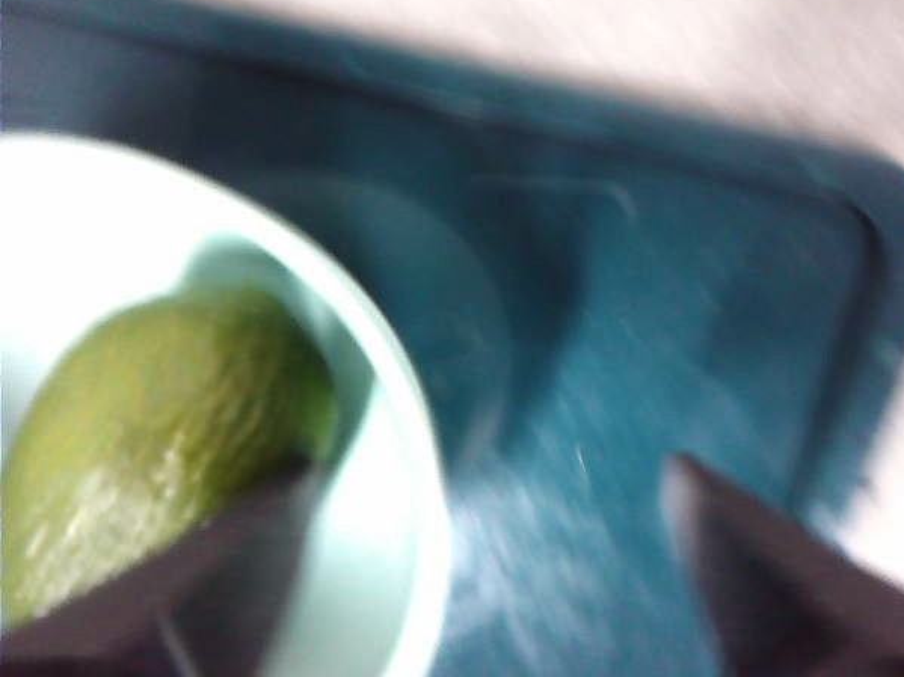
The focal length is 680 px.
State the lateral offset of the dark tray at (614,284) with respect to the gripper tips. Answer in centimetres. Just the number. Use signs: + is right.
+2.5

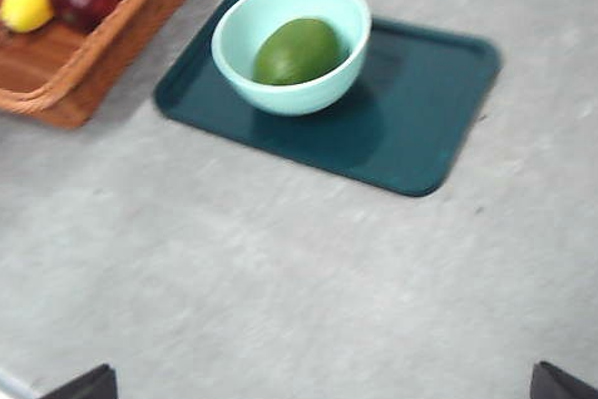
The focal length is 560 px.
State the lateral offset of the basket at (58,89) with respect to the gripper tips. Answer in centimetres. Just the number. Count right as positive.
-20.3

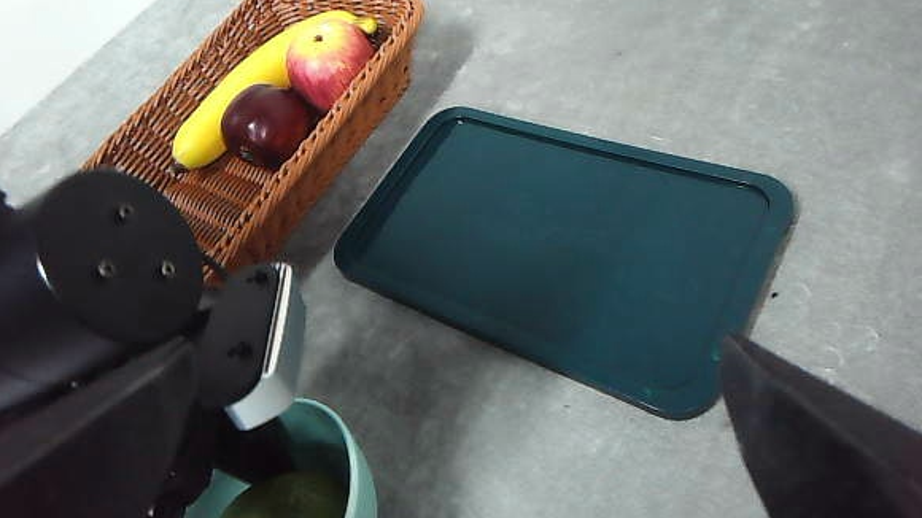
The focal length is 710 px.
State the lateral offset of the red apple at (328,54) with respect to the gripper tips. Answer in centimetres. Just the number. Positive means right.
-9.6

